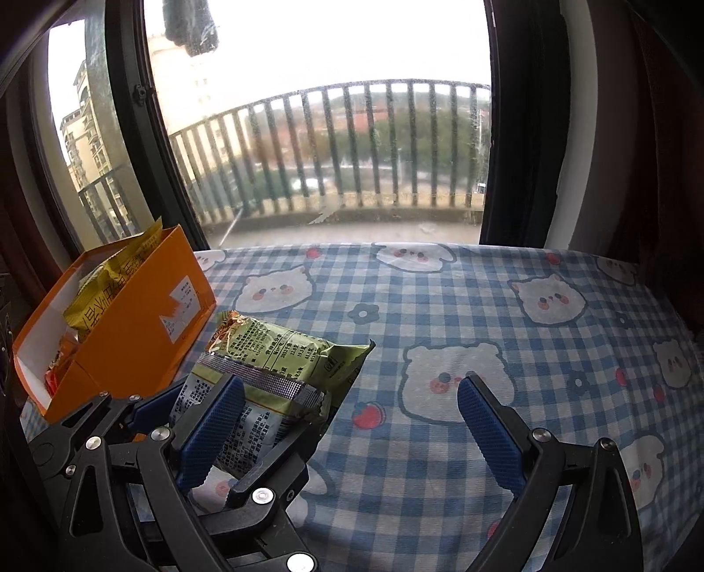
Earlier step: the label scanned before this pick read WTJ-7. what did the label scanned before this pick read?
WTJ-7
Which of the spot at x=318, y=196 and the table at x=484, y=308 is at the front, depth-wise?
table at x=484, y=308
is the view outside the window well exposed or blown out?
blown out, sky is nearly white
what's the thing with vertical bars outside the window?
a balcony railing
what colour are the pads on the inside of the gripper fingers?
dark blue
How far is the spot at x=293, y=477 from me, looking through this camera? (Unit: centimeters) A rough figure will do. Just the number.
8
